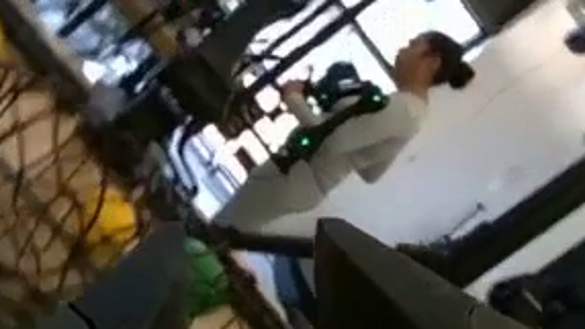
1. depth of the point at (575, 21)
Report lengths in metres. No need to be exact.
4.53 metres.
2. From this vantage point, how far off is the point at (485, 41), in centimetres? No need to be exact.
452 centimetres.
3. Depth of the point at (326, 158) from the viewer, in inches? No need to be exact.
109 inches.
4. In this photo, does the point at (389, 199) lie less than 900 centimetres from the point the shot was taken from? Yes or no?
Yes.
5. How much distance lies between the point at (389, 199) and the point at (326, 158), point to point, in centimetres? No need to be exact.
195 centimetres.
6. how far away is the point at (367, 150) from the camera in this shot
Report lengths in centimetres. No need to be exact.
277 centimetres.
